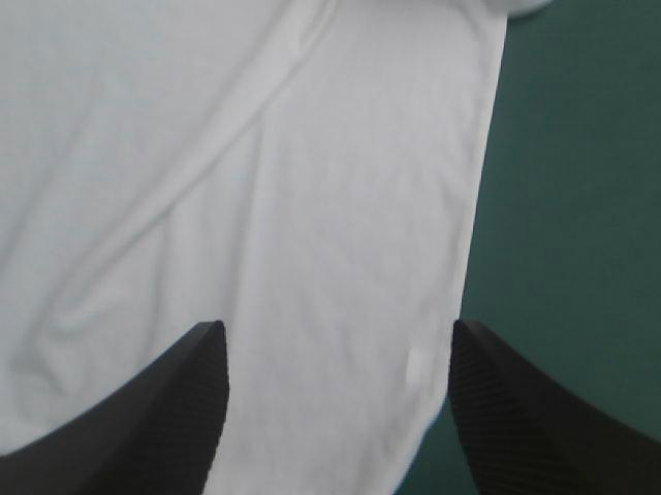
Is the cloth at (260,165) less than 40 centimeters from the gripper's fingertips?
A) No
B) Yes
B
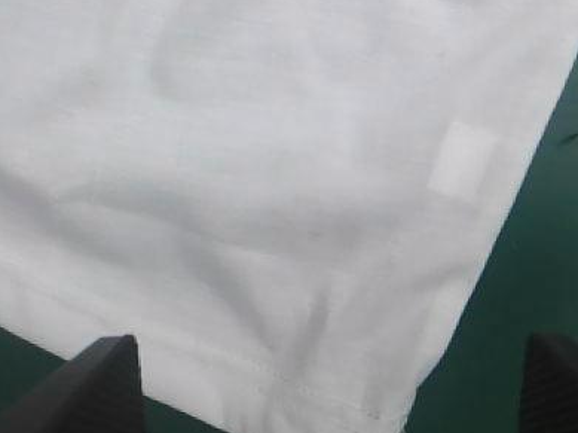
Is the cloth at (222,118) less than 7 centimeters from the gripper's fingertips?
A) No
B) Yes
A
